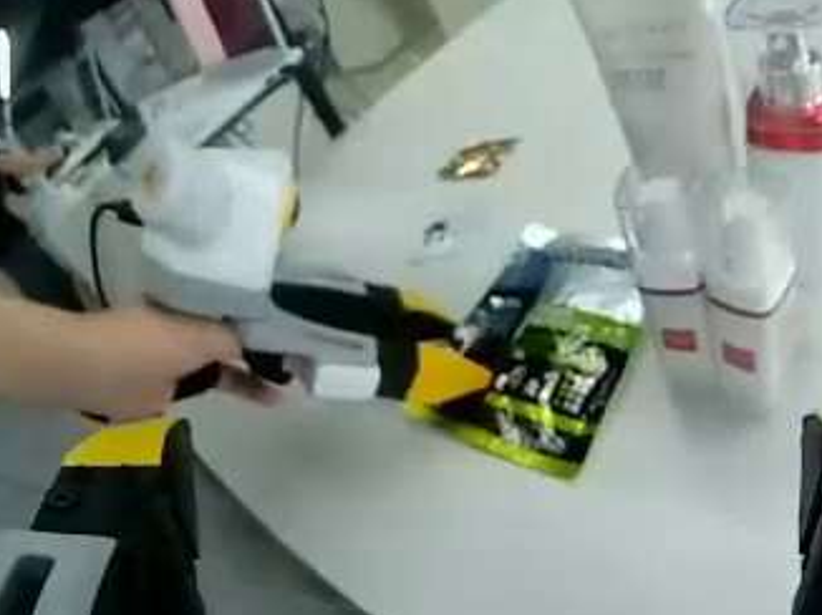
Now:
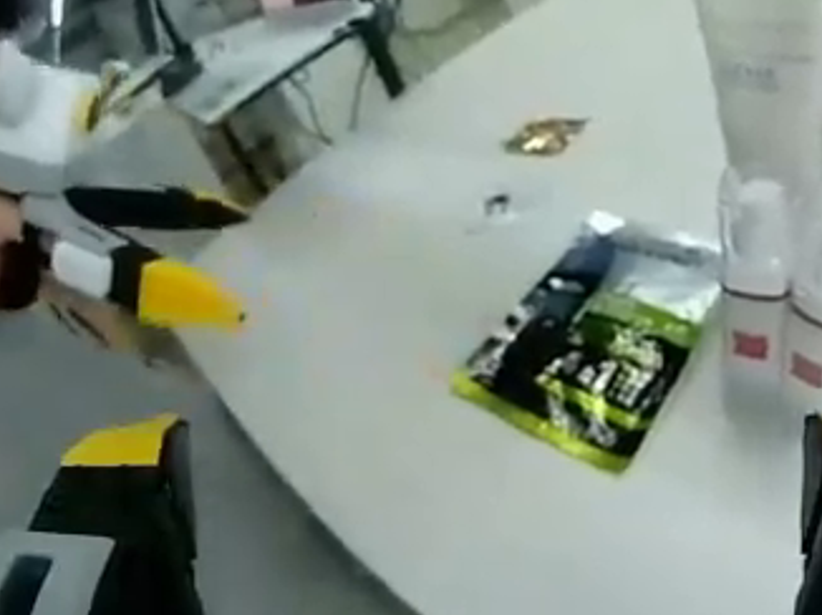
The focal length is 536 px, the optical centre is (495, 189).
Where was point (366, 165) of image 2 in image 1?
[312, 208]
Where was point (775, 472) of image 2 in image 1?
[719, 461]
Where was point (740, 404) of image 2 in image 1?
[684, 398]
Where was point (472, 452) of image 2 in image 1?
[431, 474]
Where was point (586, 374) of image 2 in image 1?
[531, 386]
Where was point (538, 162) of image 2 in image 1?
[472, 186]
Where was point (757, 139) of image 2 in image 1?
[656, 138]
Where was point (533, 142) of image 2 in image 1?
[467, 166]
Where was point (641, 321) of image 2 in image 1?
[580, 328]
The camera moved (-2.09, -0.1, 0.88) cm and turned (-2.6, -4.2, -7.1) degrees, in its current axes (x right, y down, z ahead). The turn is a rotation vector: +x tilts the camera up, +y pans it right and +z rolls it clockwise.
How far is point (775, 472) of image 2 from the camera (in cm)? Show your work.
In image 1: (719, 461)
Lens distortion: too large to triangulate
Depth by eye ≈ 18.6 cm
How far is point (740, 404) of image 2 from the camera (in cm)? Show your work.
In image 1: (684, 398)
Lens distortion: too large to triangulate
Depth by eye ≈ 22.1 cm
